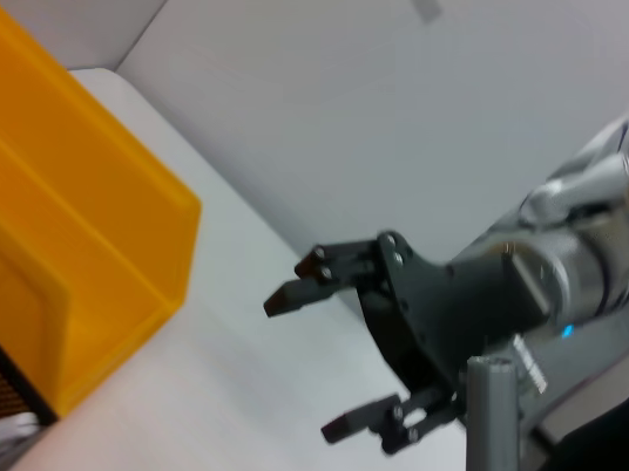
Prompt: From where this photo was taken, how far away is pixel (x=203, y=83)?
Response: 76.6 cm.

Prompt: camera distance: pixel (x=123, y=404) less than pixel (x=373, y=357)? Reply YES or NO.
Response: YES.

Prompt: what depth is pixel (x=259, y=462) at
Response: 49.7 cm.

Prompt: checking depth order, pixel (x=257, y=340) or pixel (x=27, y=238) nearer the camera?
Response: Pixel (x=27, y=238).

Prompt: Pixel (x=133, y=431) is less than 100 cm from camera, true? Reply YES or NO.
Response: YES.

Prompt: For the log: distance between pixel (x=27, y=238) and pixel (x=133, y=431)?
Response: 13.4 cm.

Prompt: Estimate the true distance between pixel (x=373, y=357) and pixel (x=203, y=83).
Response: 34.0 cm.

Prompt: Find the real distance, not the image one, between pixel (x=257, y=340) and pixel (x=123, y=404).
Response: 16.7 cm.

